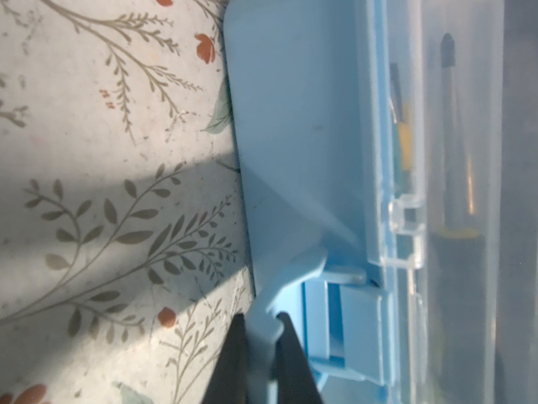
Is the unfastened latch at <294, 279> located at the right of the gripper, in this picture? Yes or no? yes
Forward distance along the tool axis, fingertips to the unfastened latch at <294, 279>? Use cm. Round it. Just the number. 1
